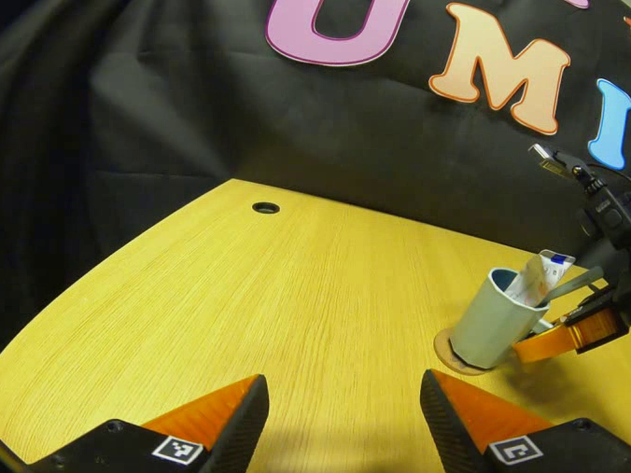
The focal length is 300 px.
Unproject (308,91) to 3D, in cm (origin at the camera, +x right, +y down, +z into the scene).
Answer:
(-2.1, -32.7, 53.3)

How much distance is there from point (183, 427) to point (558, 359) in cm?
45.0

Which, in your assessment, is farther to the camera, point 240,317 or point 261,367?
point 240,317

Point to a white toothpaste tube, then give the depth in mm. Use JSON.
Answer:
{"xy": [545, 274], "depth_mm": 190}

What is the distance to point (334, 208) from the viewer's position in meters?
0.639

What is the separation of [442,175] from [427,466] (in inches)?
23.49

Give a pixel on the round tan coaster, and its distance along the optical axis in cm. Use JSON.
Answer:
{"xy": [445, 353], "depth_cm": 28.4}

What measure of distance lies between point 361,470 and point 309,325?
0.176 meters

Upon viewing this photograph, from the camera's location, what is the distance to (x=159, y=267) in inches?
13.35

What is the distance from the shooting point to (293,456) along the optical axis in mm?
159

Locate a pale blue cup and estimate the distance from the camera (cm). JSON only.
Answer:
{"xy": [493, 322], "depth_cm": 23.5}

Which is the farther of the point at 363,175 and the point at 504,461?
the point at 363,175

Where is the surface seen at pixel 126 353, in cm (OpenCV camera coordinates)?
(-17.5, 11.3, 21.1)

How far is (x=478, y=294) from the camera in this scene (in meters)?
0.261

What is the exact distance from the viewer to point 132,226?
67.8 centimetres

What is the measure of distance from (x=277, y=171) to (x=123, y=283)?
430mm

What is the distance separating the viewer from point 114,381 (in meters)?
0.180

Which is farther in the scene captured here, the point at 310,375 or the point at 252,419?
the point at 310,375

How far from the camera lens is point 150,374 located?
0.200m

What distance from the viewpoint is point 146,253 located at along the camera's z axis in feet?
1.179

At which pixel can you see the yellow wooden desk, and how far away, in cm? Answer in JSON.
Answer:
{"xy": [274, 303], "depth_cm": 32.4}
